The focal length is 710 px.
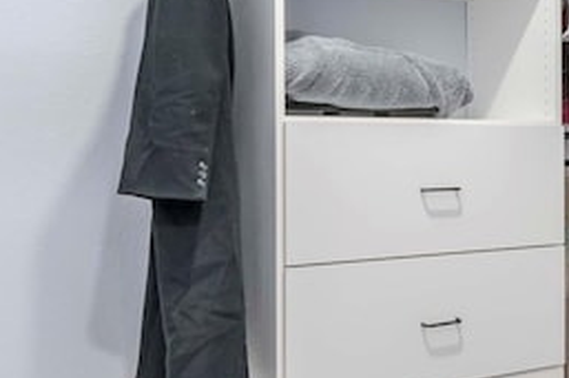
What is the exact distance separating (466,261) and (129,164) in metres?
0.74

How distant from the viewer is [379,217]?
4.74ft

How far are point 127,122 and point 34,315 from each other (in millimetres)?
470

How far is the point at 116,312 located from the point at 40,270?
189 mm

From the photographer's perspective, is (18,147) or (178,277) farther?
(18,147)

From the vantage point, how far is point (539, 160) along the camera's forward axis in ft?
5.21

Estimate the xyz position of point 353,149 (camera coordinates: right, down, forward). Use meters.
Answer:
(0.14, -0.08, 1.42)

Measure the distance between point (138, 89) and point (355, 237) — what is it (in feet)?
1.66

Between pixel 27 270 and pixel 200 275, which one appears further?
pixel 27 270

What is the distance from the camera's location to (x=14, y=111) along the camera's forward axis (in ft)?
5.28

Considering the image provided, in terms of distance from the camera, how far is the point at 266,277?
4.75 feet

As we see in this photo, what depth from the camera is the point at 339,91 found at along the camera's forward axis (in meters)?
1.45

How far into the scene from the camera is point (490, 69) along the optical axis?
1.85 metres

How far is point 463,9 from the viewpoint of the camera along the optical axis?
195 centimetres

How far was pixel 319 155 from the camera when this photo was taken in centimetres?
140

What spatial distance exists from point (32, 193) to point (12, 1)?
1.37 ft

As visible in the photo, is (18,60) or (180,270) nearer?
(180,270)

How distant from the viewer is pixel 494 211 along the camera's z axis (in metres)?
1.55

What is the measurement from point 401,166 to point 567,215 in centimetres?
68

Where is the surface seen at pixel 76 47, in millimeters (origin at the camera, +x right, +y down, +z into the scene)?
(-457, -319, 1647)

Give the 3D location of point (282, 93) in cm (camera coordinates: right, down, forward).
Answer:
(0, -19, 139)
